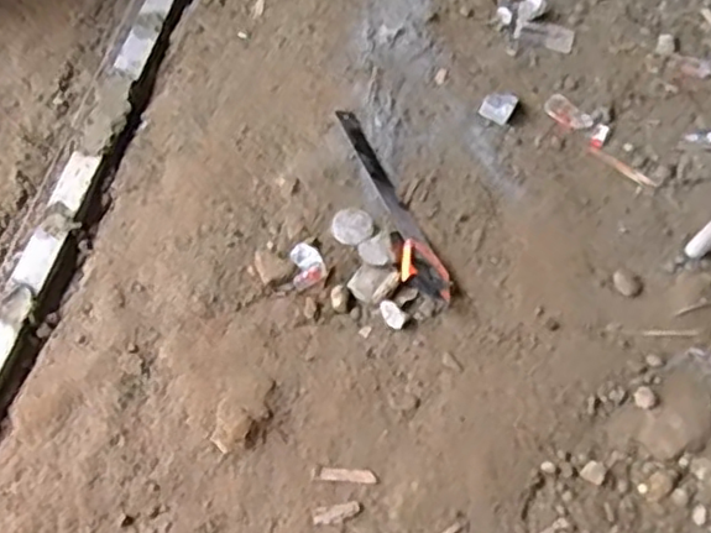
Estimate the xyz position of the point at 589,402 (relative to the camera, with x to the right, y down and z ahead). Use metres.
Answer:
(0.484, 0.286, 1.546)

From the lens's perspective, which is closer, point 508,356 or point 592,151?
point 508,356

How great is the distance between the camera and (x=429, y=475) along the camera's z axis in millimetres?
1427

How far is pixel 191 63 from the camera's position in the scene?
6.438 feet

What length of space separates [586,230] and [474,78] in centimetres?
49.7

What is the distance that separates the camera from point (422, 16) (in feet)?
6.695

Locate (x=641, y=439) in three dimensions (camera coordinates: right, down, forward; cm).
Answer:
(58.1, 35.6, 151.5)

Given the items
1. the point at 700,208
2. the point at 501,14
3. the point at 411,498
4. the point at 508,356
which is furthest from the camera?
the point at 501,14

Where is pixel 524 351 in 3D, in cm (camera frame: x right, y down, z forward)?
(36.1, 18.6, 159.6)

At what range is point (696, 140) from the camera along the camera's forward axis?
1928 millimetres

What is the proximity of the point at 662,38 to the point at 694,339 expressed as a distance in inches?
35.66

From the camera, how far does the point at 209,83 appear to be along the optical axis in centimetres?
192.5

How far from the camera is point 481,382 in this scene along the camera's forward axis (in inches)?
60.95

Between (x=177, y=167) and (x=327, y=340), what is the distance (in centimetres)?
57.7

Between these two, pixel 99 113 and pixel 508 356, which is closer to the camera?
pixel 508 356

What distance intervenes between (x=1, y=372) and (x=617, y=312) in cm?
131.7

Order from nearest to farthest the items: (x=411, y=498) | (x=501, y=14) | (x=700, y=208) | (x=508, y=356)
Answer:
(x=411, y=498) < (x=508, y=356) < (x=700, y=208) < (x=501, y=14)

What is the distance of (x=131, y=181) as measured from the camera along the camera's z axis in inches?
69.15

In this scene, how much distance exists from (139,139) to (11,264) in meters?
0.441

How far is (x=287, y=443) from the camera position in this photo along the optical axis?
56.36 inches

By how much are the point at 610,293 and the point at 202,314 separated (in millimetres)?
906

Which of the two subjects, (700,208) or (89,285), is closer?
(89,285)

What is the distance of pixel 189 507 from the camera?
4.486 feet
